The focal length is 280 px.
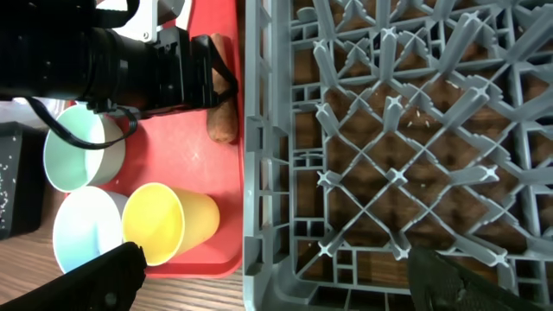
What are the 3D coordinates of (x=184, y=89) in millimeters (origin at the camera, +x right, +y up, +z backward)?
(-73, 53, -229)

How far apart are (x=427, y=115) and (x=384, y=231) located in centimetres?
12.0

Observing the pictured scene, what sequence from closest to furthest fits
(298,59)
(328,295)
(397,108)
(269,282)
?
1. (397,108)
2. (269,282)
3. (328,295)
4. (298,59)

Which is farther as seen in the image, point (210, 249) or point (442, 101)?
point (210, 249)

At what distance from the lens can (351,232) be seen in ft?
0.92

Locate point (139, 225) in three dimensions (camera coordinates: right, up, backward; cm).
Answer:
(-14.7, -7.7, -30.5)

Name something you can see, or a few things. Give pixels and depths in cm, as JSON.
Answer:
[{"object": "dishwasher rack", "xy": [389, 130], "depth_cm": 26.9}]

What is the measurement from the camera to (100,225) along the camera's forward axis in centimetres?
39.7

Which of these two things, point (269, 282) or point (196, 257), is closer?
point (269, 282)

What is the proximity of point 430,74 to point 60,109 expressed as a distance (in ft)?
1.77

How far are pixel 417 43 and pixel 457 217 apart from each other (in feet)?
0.54

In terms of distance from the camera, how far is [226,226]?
1.082 ft

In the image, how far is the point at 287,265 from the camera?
270 millimetres

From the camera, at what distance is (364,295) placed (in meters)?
0.26

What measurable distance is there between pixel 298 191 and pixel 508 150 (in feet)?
0.63

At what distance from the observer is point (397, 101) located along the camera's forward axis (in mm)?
197

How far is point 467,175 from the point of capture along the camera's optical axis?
20.3cm

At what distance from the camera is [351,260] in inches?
10.69
